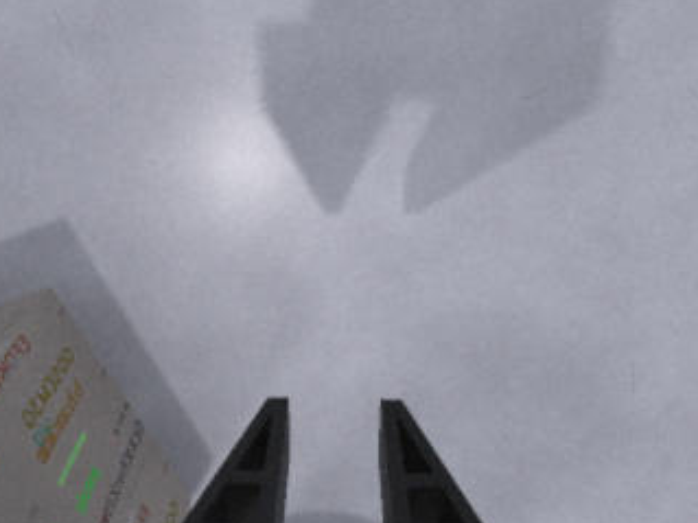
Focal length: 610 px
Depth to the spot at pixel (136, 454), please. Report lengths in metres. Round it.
0.22 metres.
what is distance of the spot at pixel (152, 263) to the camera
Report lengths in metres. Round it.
0.20 metres.
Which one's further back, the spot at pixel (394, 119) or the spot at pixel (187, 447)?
The spot at pixel (187, 447).
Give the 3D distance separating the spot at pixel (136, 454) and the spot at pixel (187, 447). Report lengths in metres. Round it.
0.02 metres.
